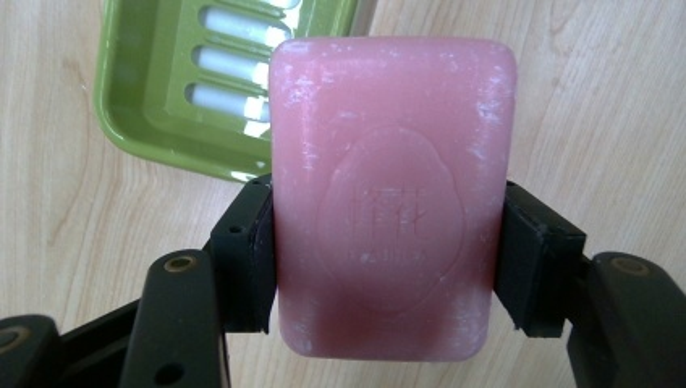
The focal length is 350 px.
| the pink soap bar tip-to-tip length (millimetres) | 67 |
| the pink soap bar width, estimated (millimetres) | 46 |
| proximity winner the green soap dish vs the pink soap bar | pink soap bar |
